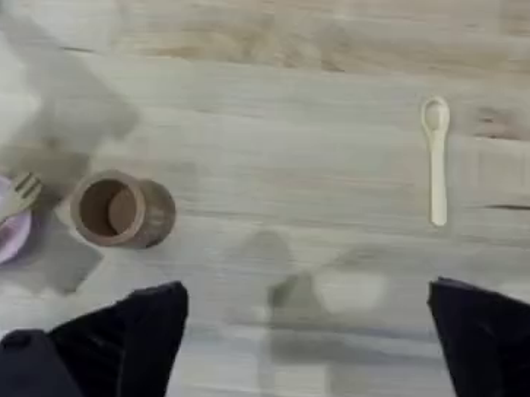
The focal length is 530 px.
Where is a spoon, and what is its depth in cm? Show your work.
Position in the image: (438, 158)
Opposite edges: (435, 97), (435, 225)
Span in pixels = 225 - 97 = 128 px
Actual span ≈ 11.2 cm
Distance = focal length * actual span / span in pixels = 530 * 11.2 / 128 = 46.4 cm
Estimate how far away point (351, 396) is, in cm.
45.7
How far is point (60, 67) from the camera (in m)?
0.466
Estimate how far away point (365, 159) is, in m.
0.463
